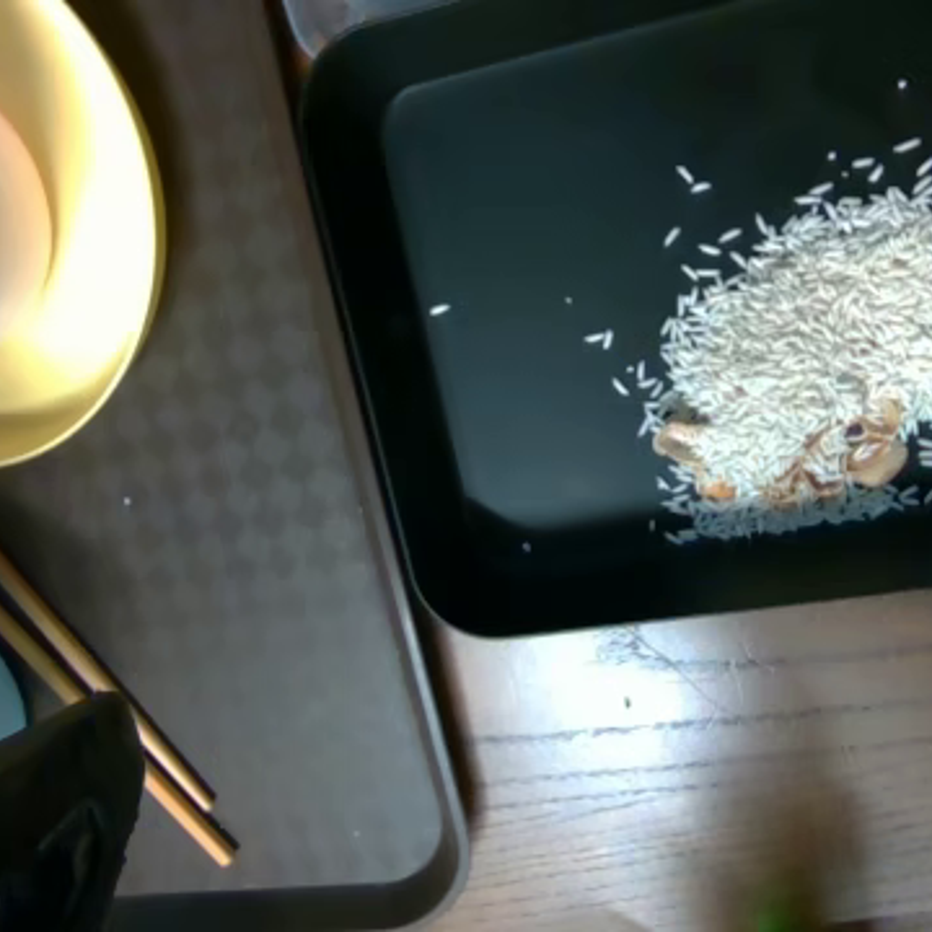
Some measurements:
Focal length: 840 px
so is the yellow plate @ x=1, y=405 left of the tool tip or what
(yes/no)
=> yes
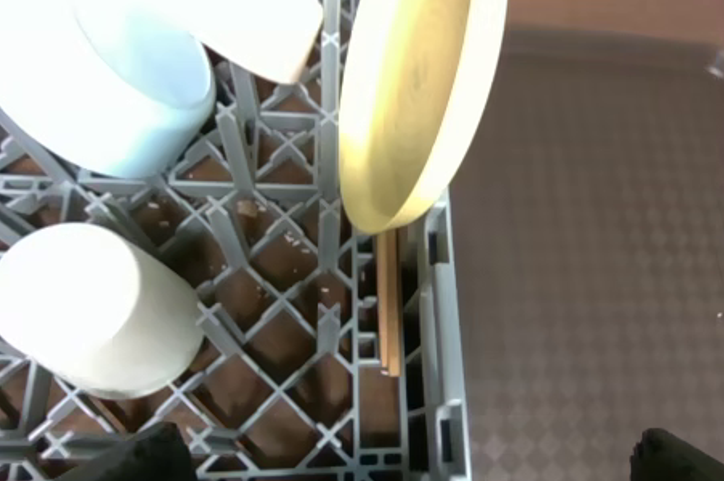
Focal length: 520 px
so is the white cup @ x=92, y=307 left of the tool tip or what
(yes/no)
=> yes
